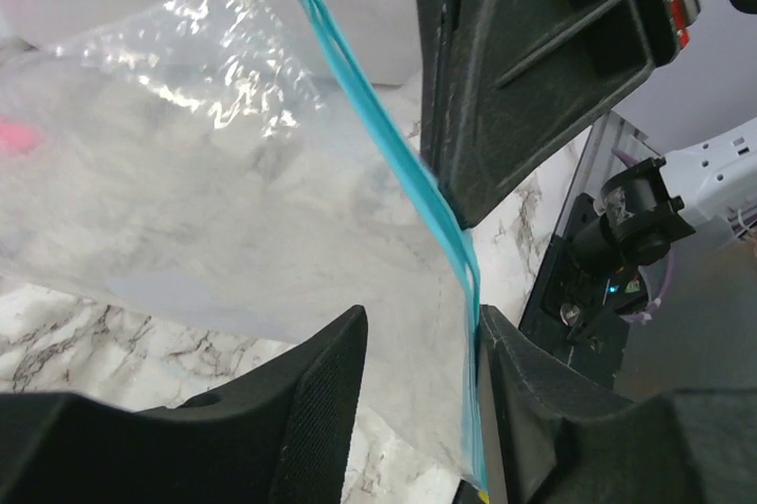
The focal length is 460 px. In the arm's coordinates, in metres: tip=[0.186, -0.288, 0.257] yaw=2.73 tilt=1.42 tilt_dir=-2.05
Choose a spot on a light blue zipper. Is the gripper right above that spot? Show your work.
Light blue zipper: pixel (410, 172)
Going straight down, the gripper lands at: (419, 314)
Error right in the image ≈ -0.023 m
Error up in the image ≈ 0.012 m
Image right, in the arm's axes = (cos(yaw), sin(yaw)) = (cos(2.73), sin(2.73)) = (-0.916, 0.400)
Image up, in the arm's axes = (-sin(yaw), cos(yaw)) = (-0.400, -0.916)
Move = error right × image right + error up × image up = -0.023 × (-0.916, 0.400) + 0.012 × (-0.400, -0.916) = (0.016, -0.020) m
Target = tip + move = (0.186, -0.288) + (0.016, -0.020) = (0.202, -0.308) m
Length of the move = √(0.016² + (-0.020)²) = 0.026 m
Lined up (within 0.02 m)? 0.026 ≥ 0.02, so no
